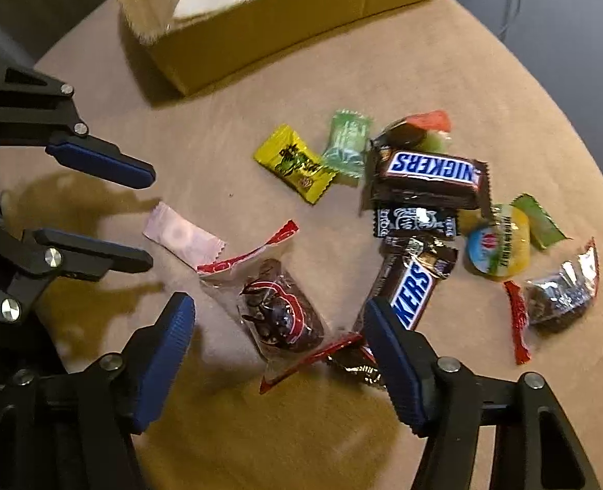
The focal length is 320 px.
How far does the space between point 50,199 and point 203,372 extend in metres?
0.166

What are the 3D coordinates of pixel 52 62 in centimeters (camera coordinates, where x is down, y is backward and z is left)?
(-17.8, -20.4, 24.5)

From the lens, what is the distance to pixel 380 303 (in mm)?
109

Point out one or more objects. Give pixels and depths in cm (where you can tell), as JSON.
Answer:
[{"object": "yellow candy", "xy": [294, 164], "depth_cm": 16.9}, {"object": "clear red-edged bag", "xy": [279, 314]}, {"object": "green candy", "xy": [347, 140], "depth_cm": 17.2}, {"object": "pink wrapper", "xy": [183, 235], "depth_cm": 17.1}, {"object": "cardboard box", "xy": [274, 21], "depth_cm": 15.6}]

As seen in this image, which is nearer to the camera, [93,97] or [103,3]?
[93,97]

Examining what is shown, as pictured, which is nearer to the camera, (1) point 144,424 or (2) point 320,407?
(1) point 144,424

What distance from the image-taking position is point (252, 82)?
0.188 metres

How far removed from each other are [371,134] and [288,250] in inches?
3.32

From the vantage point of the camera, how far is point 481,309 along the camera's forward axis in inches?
6.34

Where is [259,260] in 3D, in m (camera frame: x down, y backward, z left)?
(0.008, -0.156, 0.021)

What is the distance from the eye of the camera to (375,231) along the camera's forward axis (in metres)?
0.170

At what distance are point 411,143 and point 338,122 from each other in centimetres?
4.5

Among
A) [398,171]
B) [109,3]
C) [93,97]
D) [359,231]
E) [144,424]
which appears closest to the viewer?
[144,424]

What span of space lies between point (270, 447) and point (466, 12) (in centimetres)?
35.5

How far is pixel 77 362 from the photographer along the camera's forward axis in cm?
16.1

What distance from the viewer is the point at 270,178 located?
0.579ft

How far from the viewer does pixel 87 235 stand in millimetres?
174

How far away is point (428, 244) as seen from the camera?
0.158 m
